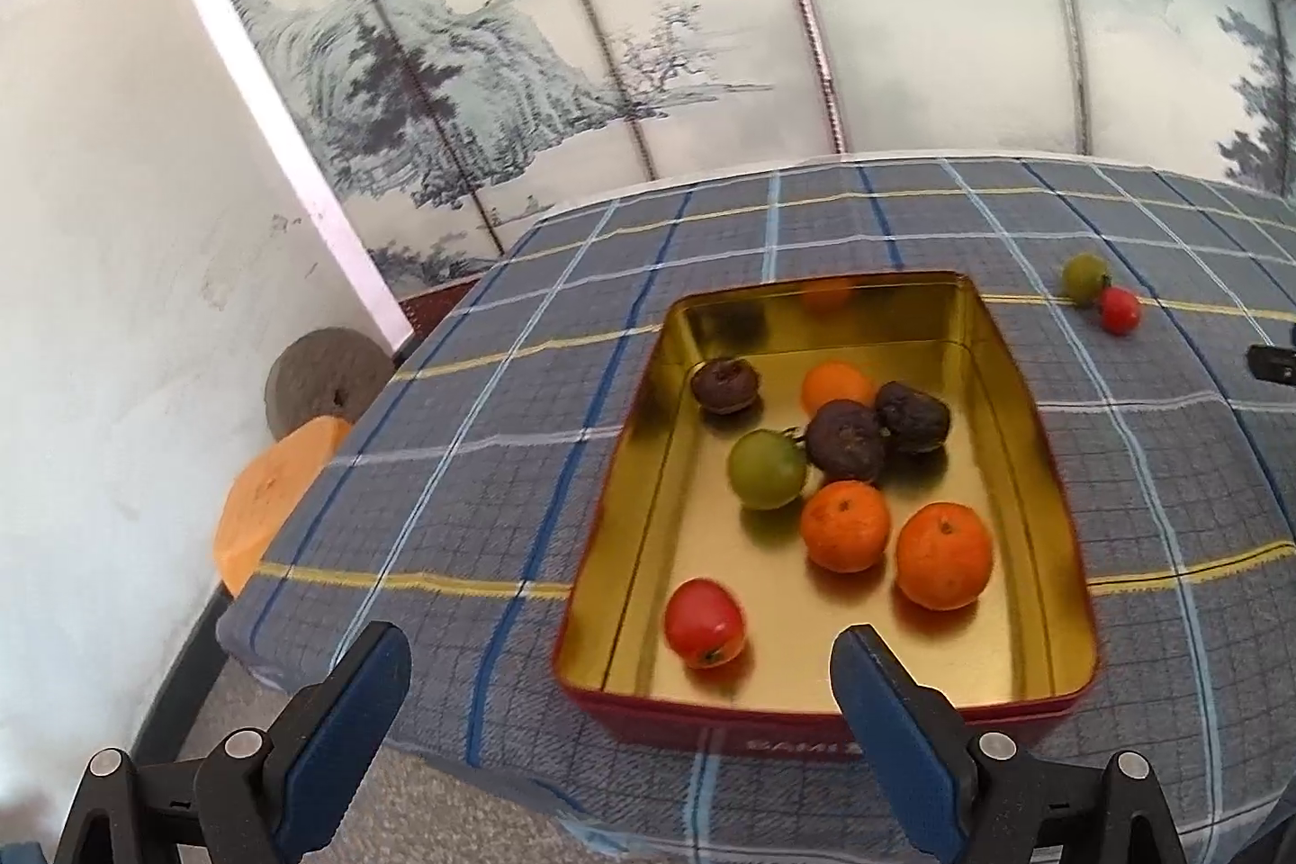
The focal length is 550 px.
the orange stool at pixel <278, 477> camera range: 810 millimeters
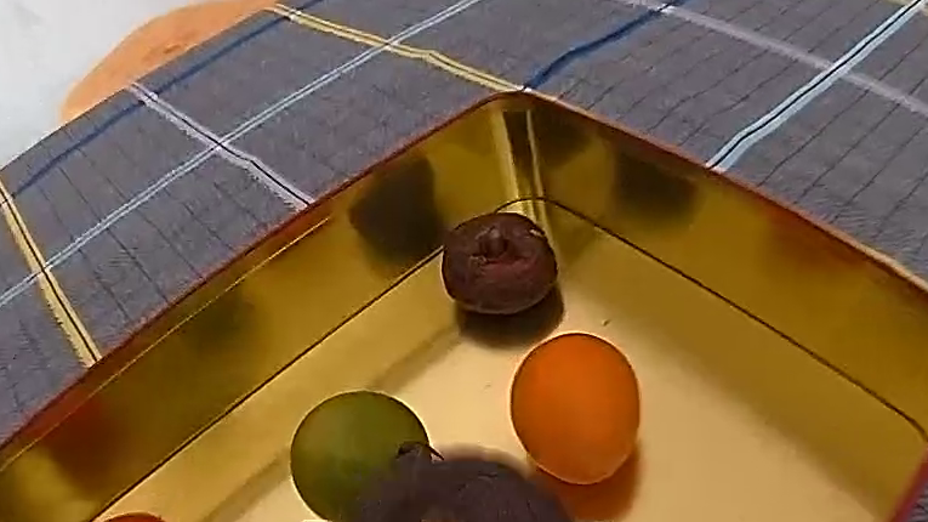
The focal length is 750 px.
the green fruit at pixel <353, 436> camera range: 182 millimeters
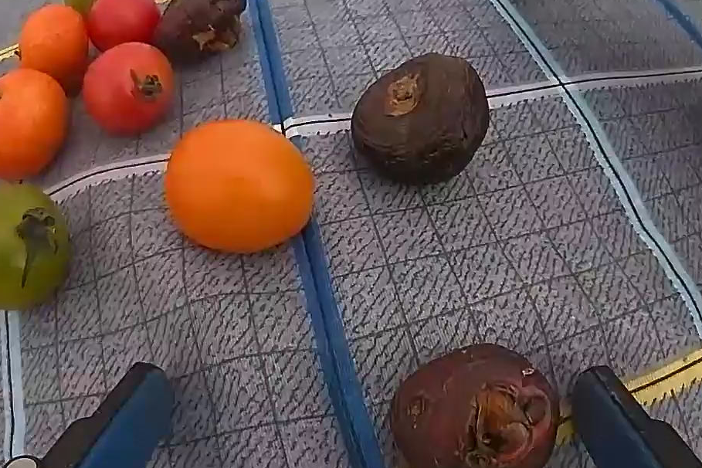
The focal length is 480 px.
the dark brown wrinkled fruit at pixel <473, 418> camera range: 87 millimeters
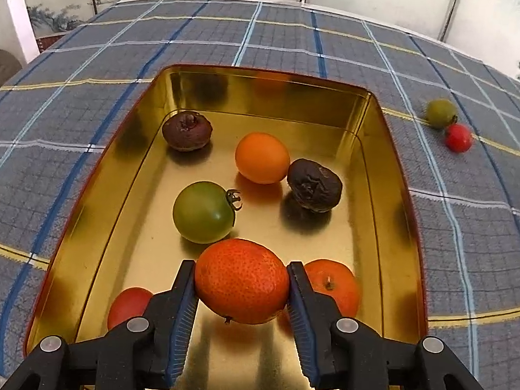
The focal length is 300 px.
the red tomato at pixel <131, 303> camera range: 126 millimeters
